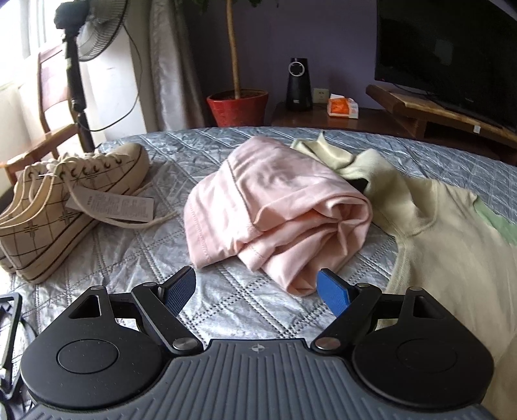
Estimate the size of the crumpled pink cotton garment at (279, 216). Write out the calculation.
True span ≈ 17.4 cm
Opposite edges: (191, 191), (365, 240)
Apparent span = √((365 − 191)² + (240 − 191)²) = 181 px
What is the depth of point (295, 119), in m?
0.88
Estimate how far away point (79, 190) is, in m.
0.21
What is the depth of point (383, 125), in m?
0.83
